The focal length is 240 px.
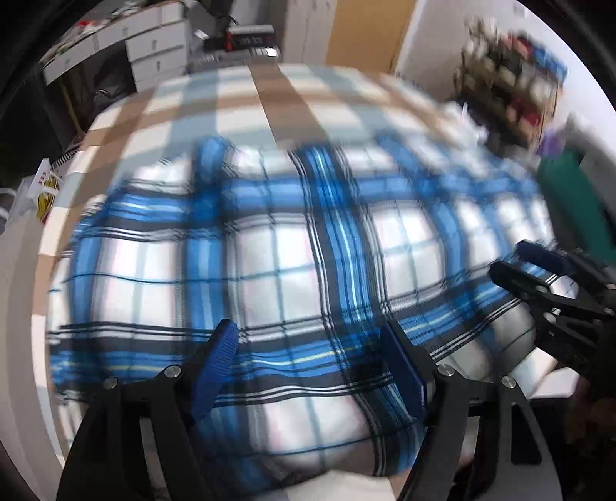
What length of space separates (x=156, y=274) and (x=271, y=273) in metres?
0.069

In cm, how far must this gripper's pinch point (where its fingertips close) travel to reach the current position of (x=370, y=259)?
5.3

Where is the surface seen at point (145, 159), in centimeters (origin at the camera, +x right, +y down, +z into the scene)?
(-17.3, -11.2, 19.6)

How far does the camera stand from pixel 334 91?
31.5 centimetres

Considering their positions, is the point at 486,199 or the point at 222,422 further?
the point at 486,199

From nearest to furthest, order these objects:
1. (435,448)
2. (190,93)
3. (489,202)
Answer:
1. (435,448)
2. (489,202)
3. (190,93)

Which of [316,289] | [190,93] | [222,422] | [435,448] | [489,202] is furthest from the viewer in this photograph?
[190,93]

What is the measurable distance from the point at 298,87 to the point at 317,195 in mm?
295

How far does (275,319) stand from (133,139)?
289 mm

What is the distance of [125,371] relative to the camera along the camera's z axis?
89 mm

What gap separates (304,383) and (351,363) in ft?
0.086

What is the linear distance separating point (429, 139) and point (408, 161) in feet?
0.522

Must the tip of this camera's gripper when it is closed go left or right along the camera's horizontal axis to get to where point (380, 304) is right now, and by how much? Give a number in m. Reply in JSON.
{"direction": "right", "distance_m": 0.042}

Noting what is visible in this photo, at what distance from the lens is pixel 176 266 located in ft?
0.406

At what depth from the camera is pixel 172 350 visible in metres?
0.103

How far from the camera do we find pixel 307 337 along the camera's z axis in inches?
4.64

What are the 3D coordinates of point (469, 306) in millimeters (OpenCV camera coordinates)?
(108, 29, 132)

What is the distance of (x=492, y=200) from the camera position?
174 millimetres

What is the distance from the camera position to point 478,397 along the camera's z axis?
5.7 cm

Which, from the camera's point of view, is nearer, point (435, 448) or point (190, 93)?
point (435, 448)

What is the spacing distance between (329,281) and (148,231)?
0.120 m

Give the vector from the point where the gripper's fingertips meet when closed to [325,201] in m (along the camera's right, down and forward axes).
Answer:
(0.011, -0.074, 0.015)

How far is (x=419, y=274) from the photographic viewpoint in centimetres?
13.8

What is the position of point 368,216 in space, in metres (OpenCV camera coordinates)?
(0.038, -0.030, 0.145)

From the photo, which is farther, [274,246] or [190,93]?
[190,93]

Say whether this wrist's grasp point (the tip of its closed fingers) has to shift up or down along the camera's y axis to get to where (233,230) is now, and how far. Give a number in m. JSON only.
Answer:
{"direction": "up", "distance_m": 0.054}

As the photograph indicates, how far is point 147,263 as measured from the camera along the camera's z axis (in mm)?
121
